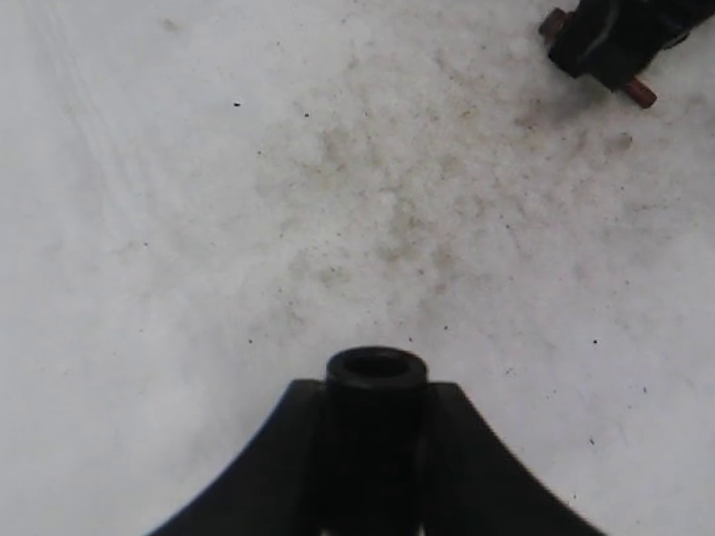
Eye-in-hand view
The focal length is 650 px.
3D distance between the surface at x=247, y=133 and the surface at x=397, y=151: 8 centimetres
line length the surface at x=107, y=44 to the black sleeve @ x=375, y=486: 29 centimetres
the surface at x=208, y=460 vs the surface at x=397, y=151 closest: the surface at x=208, y=460
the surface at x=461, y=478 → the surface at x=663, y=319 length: 28 centimetres
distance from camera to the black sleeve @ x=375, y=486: 11 centimetres
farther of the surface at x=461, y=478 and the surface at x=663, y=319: the surface at x=663, y=319
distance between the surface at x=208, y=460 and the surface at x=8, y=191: 15 centimetres
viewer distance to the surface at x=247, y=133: 32 centimetres
